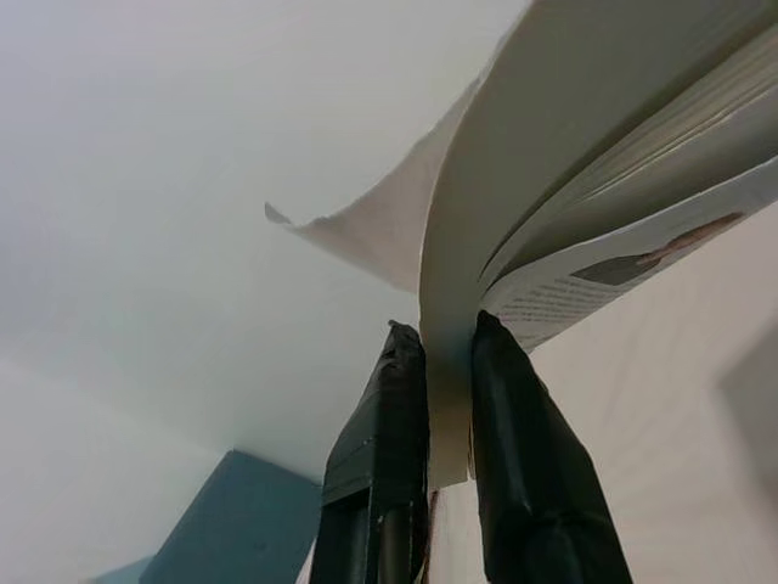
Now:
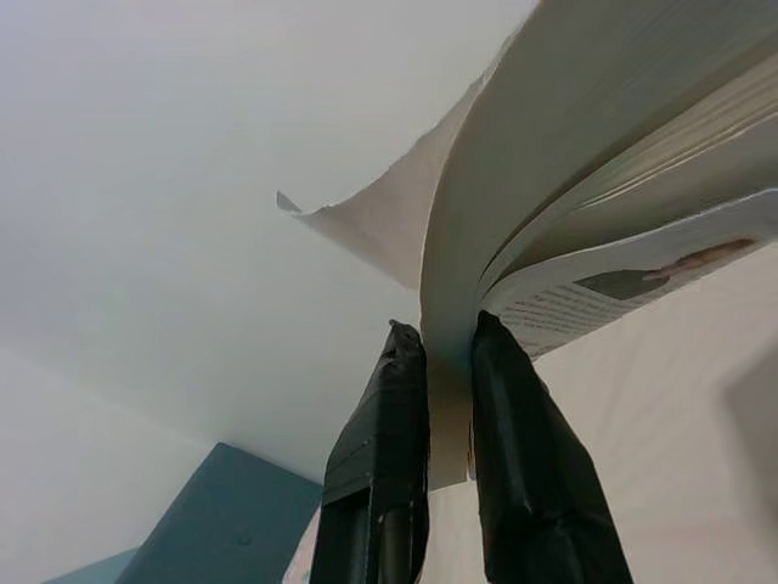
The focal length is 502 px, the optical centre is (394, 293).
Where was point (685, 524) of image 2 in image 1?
[682, 515]
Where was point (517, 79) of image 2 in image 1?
on the gripper
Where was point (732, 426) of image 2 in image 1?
[728, 409]
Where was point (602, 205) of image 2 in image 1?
moved
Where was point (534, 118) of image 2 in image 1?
moved
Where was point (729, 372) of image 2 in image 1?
[725, 353]
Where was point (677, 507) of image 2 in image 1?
[675, 497]
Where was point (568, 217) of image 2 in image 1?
on the gripper
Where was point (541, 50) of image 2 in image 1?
on the gripper
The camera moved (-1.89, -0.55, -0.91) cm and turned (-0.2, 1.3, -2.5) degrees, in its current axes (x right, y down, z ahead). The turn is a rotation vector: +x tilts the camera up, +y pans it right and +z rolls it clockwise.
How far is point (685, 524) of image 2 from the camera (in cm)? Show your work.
In image 1: (682, 515)
Lens distortion: small
Without the rotation = (682, 515) rotated by (0.2, -1.3, 2.5) degrees = (657, 522)
Disparity in x = 657 - 685 = -28 px
Pixels from centre = 657 - 394 = 263 px
Depth = (focal length · move right - pixels from centre · move ahead) / disparity = (502 · (-1.89) - 263 · (-0.91)) / (-28) = (-948.78 - (-239.33)) / (-28) = -709.45 / (-28) = 25.3 cm
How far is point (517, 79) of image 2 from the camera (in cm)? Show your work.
In image 1: it moves with the camera, so can't triangulate
Depth by eye ≈ 6.8 cm
